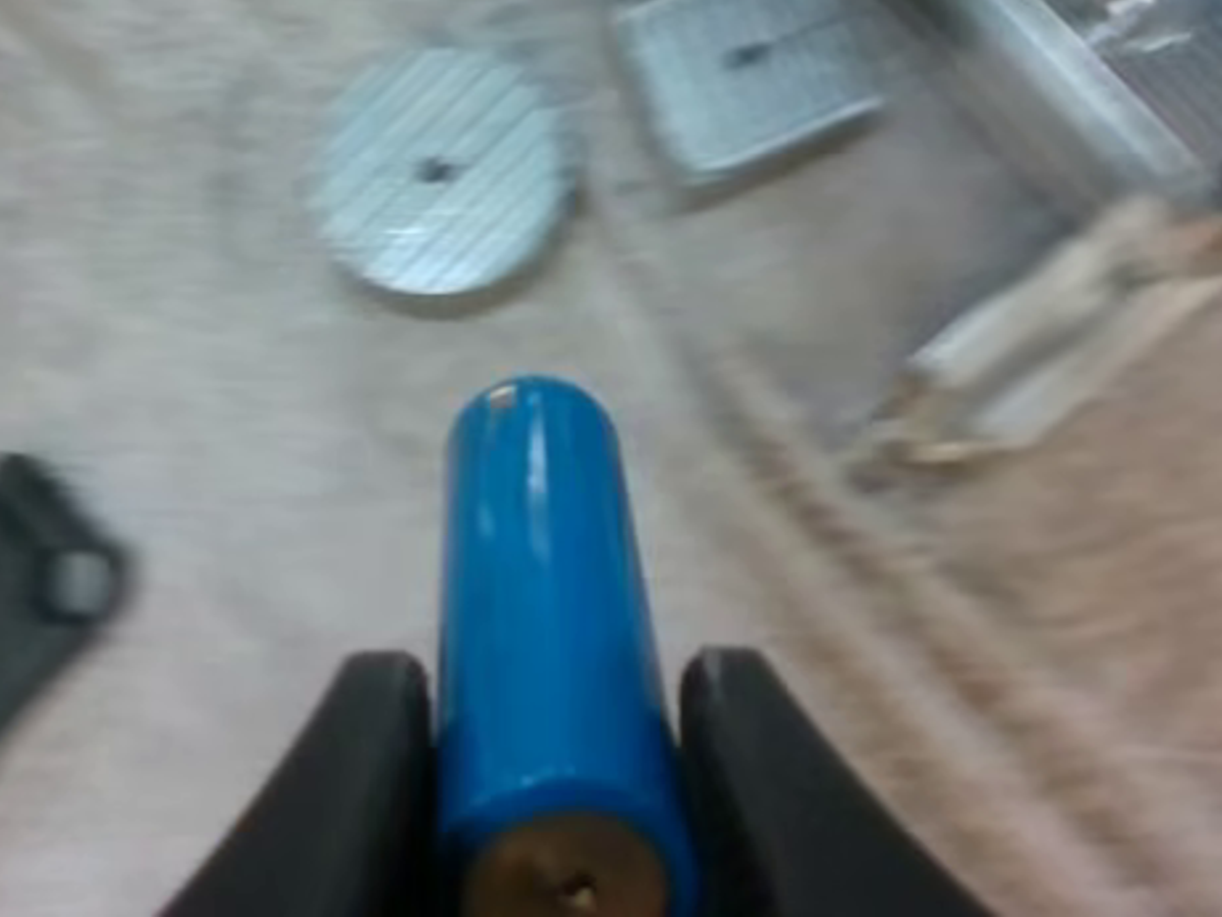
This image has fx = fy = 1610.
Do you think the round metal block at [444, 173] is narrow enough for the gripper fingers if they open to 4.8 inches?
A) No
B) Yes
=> B
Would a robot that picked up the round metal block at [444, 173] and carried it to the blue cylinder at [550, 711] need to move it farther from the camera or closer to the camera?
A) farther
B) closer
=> B
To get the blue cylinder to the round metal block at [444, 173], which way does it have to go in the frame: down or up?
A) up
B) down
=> A
